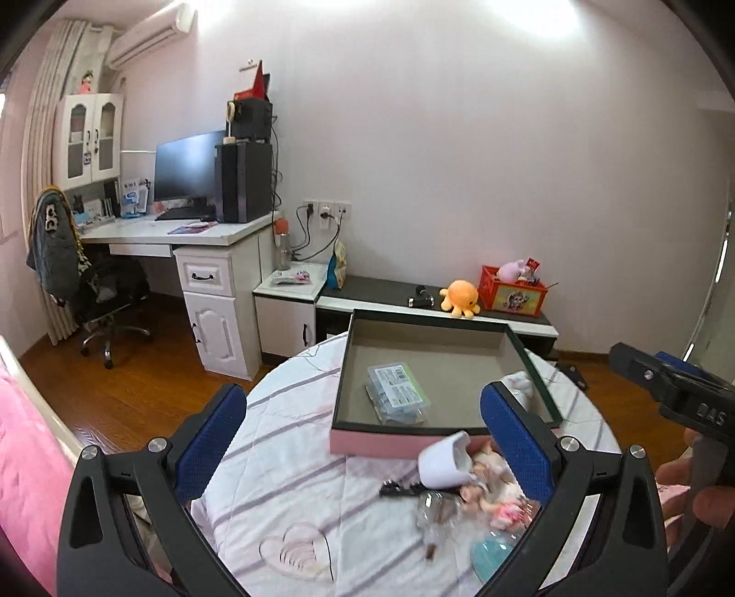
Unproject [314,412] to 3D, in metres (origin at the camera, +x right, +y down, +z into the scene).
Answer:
(-0.058, 0.140, 0.336)

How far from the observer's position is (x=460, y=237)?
1.38m

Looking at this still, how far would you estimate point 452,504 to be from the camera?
22.5 cm

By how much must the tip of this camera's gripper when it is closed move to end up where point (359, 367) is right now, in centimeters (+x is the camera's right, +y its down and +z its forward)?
(-0.1, 6.3, 29.0)

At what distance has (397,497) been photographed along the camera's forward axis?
239 millimetres

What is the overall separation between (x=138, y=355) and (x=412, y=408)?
1.72 meters

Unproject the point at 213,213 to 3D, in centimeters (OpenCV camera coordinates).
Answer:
(-73.6, -44.3, 123.0)

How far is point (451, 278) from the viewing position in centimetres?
148.4

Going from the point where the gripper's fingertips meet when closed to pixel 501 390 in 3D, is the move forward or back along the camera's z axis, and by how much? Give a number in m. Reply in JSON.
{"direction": "back", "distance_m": 0.033}

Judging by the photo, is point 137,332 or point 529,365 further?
point 137,332

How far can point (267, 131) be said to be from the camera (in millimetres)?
1136

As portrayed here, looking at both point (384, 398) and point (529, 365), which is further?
point (529, 365)

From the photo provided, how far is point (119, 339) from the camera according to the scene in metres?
1.38

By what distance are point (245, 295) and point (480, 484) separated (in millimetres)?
1166

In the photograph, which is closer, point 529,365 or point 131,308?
point 529,365

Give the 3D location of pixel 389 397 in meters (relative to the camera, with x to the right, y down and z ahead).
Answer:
(0.035, 0.115, 0.327)

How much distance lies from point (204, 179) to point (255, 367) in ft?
3.38

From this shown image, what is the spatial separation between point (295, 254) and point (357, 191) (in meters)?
0.48

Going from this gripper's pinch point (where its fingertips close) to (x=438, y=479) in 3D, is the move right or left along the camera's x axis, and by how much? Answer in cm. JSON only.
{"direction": "right", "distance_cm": 7.6}

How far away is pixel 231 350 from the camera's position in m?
1.22

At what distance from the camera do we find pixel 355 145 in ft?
4.09

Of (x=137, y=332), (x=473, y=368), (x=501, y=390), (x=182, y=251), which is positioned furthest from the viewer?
(x=137, y=332)

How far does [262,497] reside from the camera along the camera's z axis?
22.2 centimetres

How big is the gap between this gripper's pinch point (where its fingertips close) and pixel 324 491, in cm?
19.5

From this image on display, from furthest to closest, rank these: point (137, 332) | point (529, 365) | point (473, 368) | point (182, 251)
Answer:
point (137, 332), point (182, 251), point (473, 368), point (529, 365)

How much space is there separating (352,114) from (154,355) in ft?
5.63

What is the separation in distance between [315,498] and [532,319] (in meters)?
1.38
